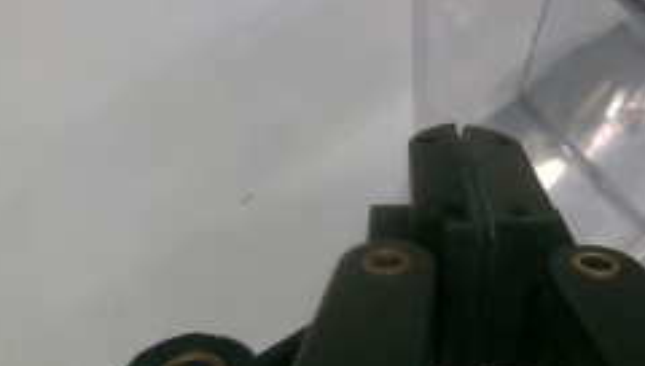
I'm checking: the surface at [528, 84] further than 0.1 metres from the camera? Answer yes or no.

yes

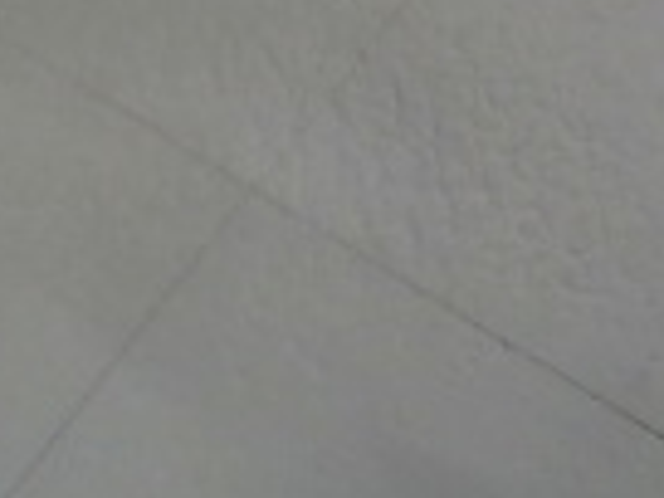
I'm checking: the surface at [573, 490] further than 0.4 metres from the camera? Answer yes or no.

no

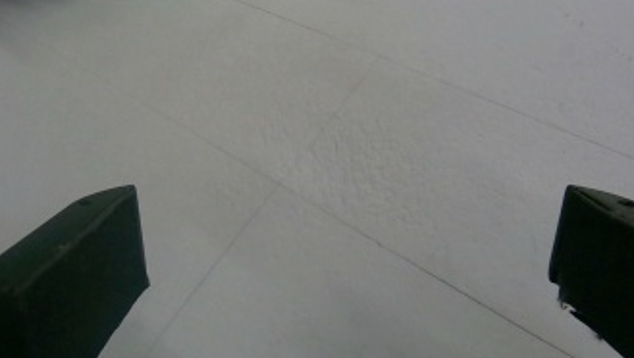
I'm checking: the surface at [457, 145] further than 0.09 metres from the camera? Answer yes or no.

yes

